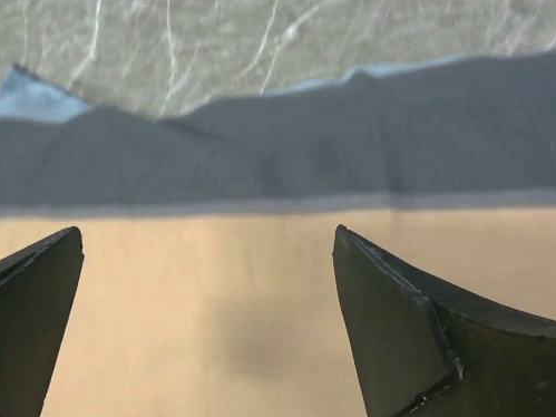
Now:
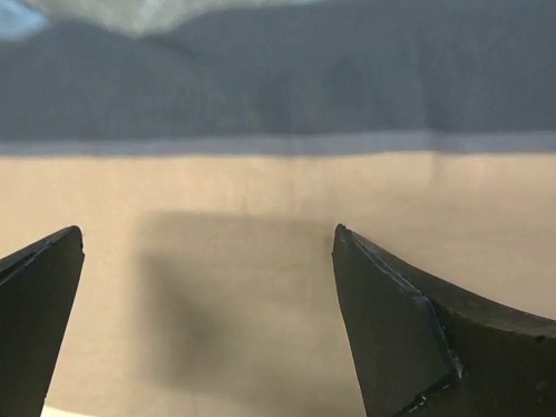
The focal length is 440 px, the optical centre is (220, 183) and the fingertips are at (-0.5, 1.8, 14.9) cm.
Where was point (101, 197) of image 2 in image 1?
[134, 248]
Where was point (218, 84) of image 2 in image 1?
[226, 157]
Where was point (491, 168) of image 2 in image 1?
[438, 221]
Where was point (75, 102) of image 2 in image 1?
[114, 172]
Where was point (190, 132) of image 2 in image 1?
[205, 196]
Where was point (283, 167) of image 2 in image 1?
[278, 223]
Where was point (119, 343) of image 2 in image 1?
[146, 370]
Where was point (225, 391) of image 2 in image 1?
[233, 407]
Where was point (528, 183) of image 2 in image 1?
[467, 229]
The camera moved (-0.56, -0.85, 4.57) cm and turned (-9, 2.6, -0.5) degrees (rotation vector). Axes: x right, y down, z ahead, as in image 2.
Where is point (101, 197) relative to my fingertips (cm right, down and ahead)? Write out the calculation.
Same point in image 1: (134, 248)
Lens distortion: small
With the camera's turn undone = (134, 248) rotated by (9, -2.6, 0.5) degrees = (114, 178)
Shift in y = 178 - 197 = -19 px
Pixels from centre = 178 - 183 = -5 px
Depth = (focal length × move down - pixels from centre × move ahead) / shift = (440 × (-0.85) - (-5) × 4.57) / (-19) = (-374 - (-22.85)) / (-19) = -351.15 / (-19) = 18.5 cm
Right of the camera = (x - centre x) × depth / focal length = (101 - 220) × 18.5 / 440 = -5.0 cm
Down from the camera = (y - centre y) × depth / focal length = (197 - 183) × 18.5 / 440 = 0.6 cm
Offset = (right, down, depth) - fingertips = (-5.0, 0.6, 18.5) - (-0.5, 1.8, 14.9) = (-4.5, -1.2, 3.6) cm
Between the fingers? no
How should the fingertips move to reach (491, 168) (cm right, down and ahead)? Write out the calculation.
Same point in image 1: (438, 221)
Lens distortion: small
With the camera's turn undone = (438, 221) rotated by (9, -2.6, 0.5) degrees = (413, 153)
Shift in x = 413 - 491 = -78 px
Pixels from centre = 413 - 220 = 193 px
Depth = (focal length × move right - pixels from centre × move ahead) / shift = (440 × (-0.56) - 193 × 4.57) / (-78) = (-246.4 - 882.01) / (-78) = -1128.41 / (-78) = 14.5 cm
Right of the camera ≈ 9.1 cm
Down from the camera ≈ -0.5 cm
Offset = (right, down, depth) - fingertips = (9.1, -0.5, 14.5) - (-0.5, 1.8, 14.9) = (9.6, -2.3, -0.4) cm
Between the fingers? no
